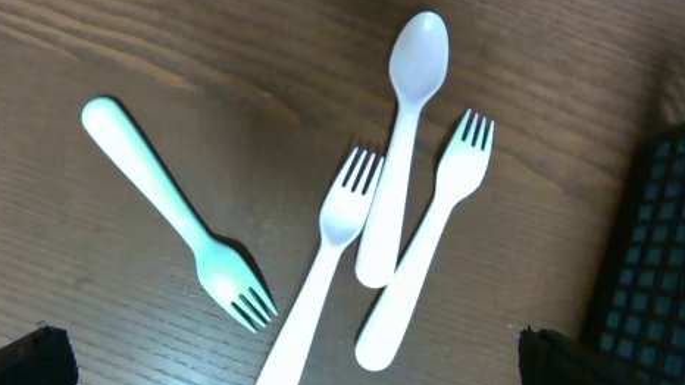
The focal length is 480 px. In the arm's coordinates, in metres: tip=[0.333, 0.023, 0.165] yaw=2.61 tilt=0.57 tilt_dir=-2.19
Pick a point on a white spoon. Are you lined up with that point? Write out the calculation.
White spoon: pixel (421, 50)
Spot straight below the gripper: (271, 281)
Gap right in the picture ≈ 0.083 m
Gap up in the picture ≈ 0.130 m
Picture right, in the arm's axes = (cos(yaw), sin(yaw)) = (cos(2.61), sin(2.61)) = (-0.862, 0.507)
Picture up, in the arm's axes = (-sin(yaw), cos(yaw)) = (-0.507, -0.862)
Move = gap right × picture right + gap up × picture up = 0.083 × (-0.862, 0.507) + 0.130 × (-0.507, -0.862) = (-0.137, -0.070) m
New position = tip + move = (0.333, 0.023) + (-0.137, -0.070) = (0.196, -0.047) m
Distance to move = √((-0.137)² + (-0.070)²) = 0.154 m
Lined up (within 0.02 m)? 0.154 ≥ 0.02, so no
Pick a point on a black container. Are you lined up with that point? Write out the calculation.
Black container: pixel (672, 318)
Spot straight below the gripper: (271, 281)
Gap right in the picture ≈ 0.180 m
Gap up in the picture ≈ -0.011 m
Picture right, in the arm's axes = (cos(yaw), sin(yaw)) = (cos(2.61), sin(2.61)) = (-0.862, 0.507)
Picture up, in the arm's axes = (-sin(yaw), cos(yaw)) = (-0.507, -0.862)
Move = gap right × picture right + gap up × picture up = 0.180 × (-0.862, 0.507) + (-0.011) × (-0.507, -0.862) = (-0.150, 0.101) m
New position = tip + move = (0.333, 0.023) + (-0.150, 0.101) = (0.183, 0.124) m
Distance to move = √((-0.150)² + 0.101²) = 0.181 m
Lined up (within 0.02 m)? 0.181 ≥ 0.02, so no
